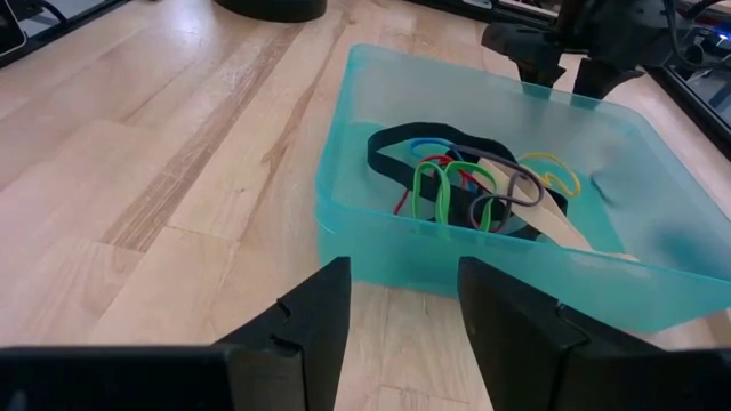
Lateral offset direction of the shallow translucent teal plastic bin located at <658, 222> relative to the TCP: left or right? right
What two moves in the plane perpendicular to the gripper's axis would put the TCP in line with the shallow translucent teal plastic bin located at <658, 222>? 203 mm to the right / 49 mm down
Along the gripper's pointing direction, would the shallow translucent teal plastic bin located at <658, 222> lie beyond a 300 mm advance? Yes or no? no
